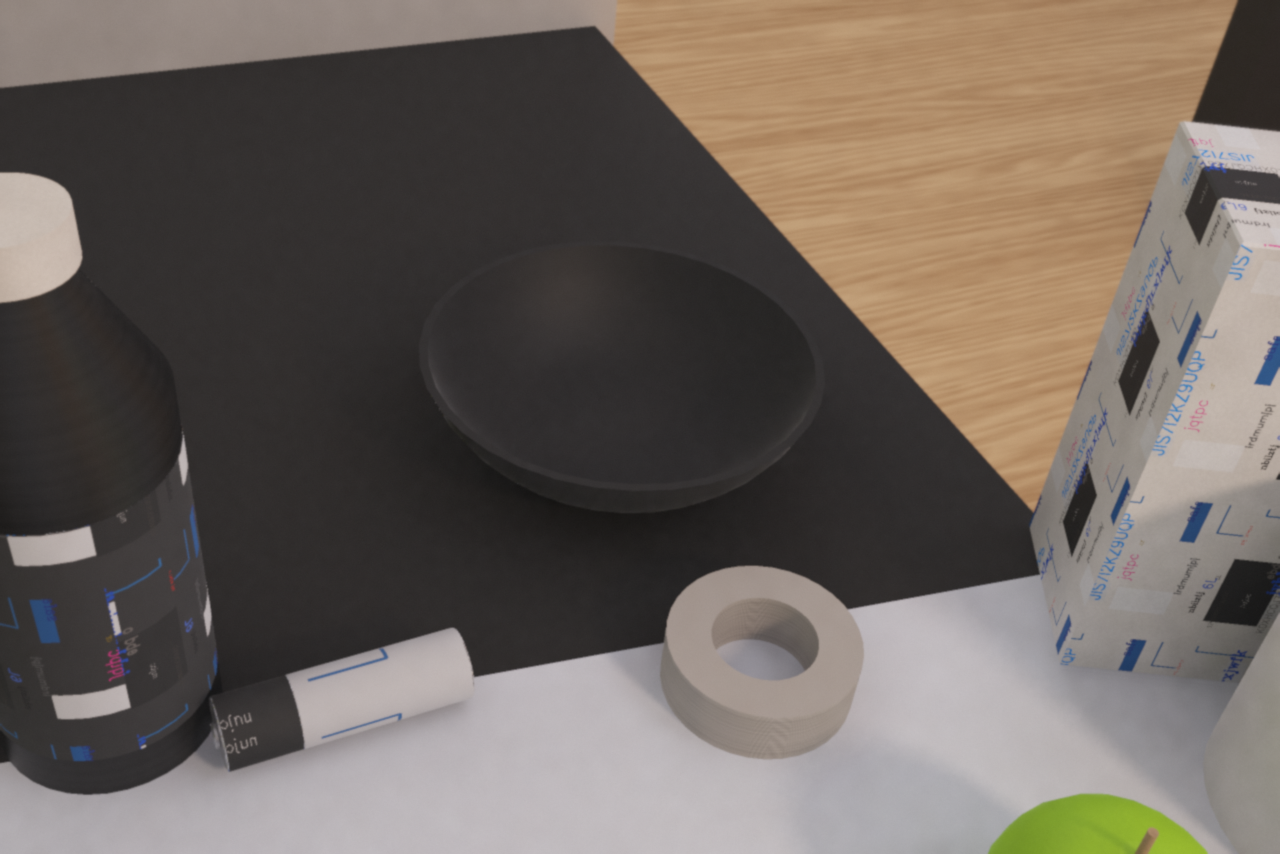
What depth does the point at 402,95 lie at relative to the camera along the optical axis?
27.11 inches

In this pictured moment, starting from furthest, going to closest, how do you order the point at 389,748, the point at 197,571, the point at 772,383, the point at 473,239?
the point at 473,239 > the point at 772,383 > the point at 389,748 > the point at 197,571

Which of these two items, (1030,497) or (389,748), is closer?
(389,748)

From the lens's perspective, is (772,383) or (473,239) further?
(473,239)

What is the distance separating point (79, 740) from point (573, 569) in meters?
0.16

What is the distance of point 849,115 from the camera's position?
210.1cm

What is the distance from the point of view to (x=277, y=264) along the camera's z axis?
1.872ft

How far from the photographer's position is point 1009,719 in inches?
16.70

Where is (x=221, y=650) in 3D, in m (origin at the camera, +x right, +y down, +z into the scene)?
(-0.124, 0.066, 0.418)

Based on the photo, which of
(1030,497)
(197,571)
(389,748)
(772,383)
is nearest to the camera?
(197,571)

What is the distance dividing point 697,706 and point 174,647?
14.4 centimetres

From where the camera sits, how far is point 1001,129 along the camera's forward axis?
2.11 metres

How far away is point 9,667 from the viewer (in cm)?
34.5

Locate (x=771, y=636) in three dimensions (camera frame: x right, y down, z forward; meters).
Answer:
(0.041, 0.065, 0.437)

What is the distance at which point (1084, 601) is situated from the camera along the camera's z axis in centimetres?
42.6

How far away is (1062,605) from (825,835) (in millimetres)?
115

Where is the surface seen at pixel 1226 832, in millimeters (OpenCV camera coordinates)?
(166, 115, 399)

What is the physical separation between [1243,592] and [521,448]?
236 millimetres

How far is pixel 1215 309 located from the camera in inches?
13.94

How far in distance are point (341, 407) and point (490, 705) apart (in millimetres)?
145

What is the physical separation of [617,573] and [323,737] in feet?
0.37

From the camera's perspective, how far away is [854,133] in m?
2.06

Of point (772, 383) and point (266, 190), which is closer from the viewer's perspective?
point (772, 383)
